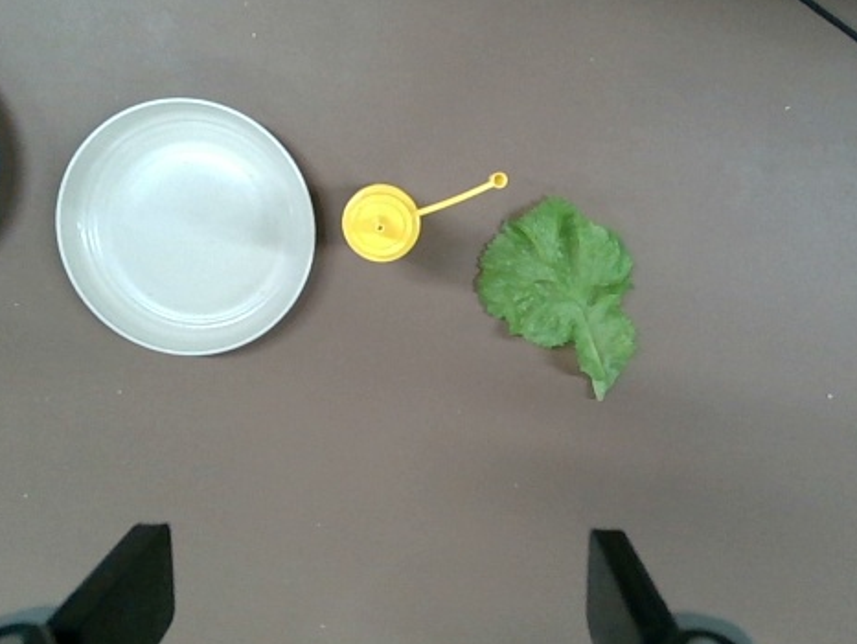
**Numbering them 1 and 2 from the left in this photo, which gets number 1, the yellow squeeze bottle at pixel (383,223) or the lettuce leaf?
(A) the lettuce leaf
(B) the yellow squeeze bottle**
(B)

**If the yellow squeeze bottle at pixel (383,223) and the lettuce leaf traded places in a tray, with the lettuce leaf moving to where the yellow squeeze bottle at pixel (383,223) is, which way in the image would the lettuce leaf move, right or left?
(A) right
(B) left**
(B)

